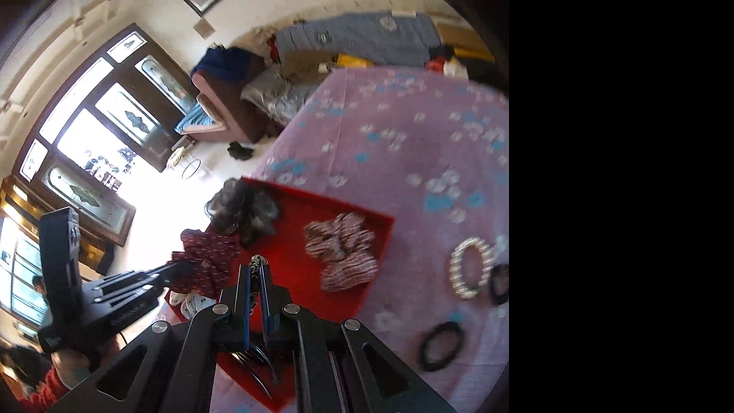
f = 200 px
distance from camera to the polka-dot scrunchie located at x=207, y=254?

22.9 cm

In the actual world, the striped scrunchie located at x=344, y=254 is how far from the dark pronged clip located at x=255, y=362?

15.5 cm

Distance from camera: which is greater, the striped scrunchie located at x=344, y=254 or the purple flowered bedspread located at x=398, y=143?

the purple flowered bedspread

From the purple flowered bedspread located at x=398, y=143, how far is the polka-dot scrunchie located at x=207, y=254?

32.4 cm

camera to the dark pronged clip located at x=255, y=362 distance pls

17.9 cm

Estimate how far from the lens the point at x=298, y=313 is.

7.5 cm

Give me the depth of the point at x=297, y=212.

25.8 cm

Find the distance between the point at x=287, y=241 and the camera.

24.6 cm

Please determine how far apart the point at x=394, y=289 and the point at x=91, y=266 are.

387.1 cm

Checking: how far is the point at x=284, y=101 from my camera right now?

119.3 cm

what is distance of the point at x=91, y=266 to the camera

252.6 cm

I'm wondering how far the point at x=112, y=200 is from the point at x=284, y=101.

292.2 cm

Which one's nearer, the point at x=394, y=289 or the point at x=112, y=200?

the point at x=394, y=289

